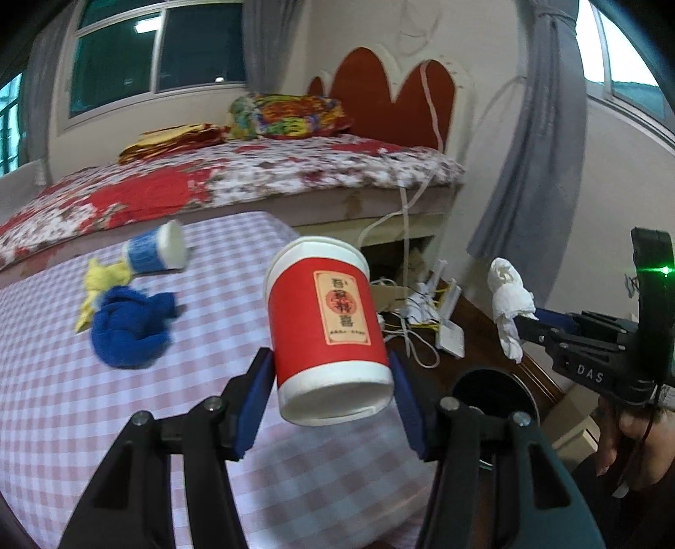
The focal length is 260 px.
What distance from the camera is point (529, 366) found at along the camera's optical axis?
0.686 m

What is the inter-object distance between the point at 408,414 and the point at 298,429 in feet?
0.385

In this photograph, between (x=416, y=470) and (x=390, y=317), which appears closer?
(x=416, y=470)

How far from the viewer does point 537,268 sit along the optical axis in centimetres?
49.0

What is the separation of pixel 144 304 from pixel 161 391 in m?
0.084

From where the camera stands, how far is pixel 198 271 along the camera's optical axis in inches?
12.66

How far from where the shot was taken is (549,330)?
5.51 inches

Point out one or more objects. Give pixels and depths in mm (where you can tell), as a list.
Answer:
- red paper cup (327, 334): 101 mm
- yellow scrap (101, 287)
- blue-and-white paper cup (158, 251): 281 mm
- blue cloth (131, 334): 182 mm
- checked table (91, 408)

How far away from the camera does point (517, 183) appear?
0.509m

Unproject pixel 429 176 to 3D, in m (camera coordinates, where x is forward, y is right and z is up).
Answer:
(0.703, 0.307, 0.346)

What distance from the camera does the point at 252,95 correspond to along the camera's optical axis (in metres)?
1.222

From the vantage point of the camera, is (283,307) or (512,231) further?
(512,231)

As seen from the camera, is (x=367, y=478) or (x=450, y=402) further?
(x=367, y=478)

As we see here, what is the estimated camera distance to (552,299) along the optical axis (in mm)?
592

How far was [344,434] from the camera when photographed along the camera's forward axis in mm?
169

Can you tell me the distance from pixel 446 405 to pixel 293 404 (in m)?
0.059

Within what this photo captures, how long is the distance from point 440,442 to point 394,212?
0.743 metres

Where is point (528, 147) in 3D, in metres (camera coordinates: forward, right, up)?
(0.438, 0.508, 0.361)
